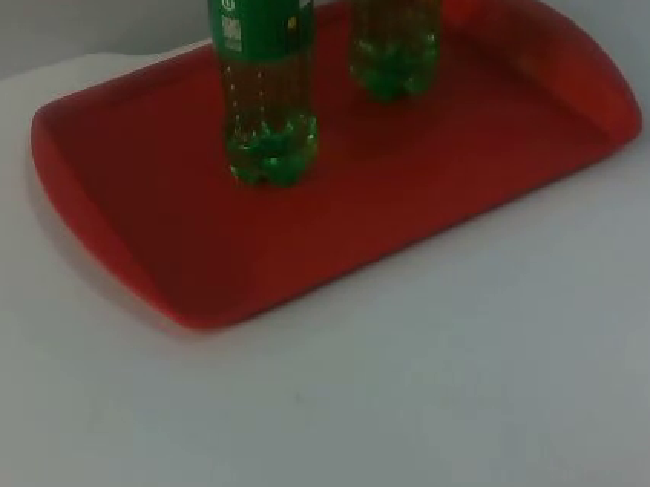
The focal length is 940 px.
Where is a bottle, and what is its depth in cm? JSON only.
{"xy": [261, 29], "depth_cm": 52.3}
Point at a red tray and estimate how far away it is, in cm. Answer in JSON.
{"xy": [526, 106], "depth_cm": 65.8}
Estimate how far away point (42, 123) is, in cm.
64.5
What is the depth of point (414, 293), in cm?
55.4
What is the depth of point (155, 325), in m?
0.548
